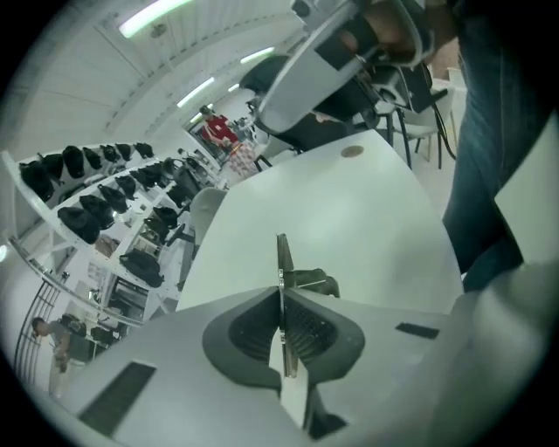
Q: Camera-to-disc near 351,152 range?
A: about 11.8 in
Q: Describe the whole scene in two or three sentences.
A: A fisheye view from a gripper looks across a white table, with the gripper's dark jaws in the foreground and a small round brown item near the table's far end. Someone in jeans stands on the right, beside another grey and black device held over the table. Behind are chairs, racks lined with black objects, a person in red and another person at the lower left, in a bright room with strip lights.
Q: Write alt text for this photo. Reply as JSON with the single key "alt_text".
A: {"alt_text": "Fisheye view from a gripper over a white table in a bright room, with racks of black objects on the left and a person in jeans on the right."}
